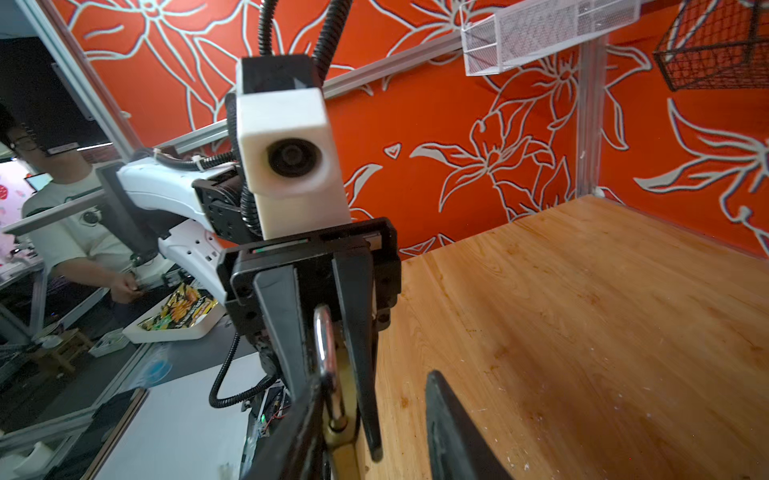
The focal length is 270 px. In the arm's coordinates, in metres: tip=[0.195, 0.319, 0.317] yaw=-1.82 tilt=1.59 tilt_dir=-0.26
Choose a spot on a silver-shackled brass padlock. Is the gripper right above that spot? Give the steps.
Silver-shackled brass padlock: at (323, 345)
Spot straight below the gripper: (381, 406)
Offset right in the picture ≈ -0.016 m
Offset up in the picture ≈ 0.011 m
Picture right, in the arm's axes = (cos(yaw), sin(yaw)) = (cos(-1.82), sin(-1.82)) = (-0.247, -0.969)
Picture up, in the arm's axes = (-sin(yaw), cos(yaw)) = (0.969, -0.247)
Move = offset right × picture right + offset up × picture up = -0.016 × (-0.247, -0.969) + 0.011 × (0.969, -0.247) = (0.015, 0.013) m
Target = tip + move = (0.195, 0.319) + (0.015, 0.013) = (0.210, 0.332) m
Length of the move = √(0.015² + 0.013²) = 0.01985 m
Lined up (within 0.02 m)? 0.01985 < 0.02, so yes
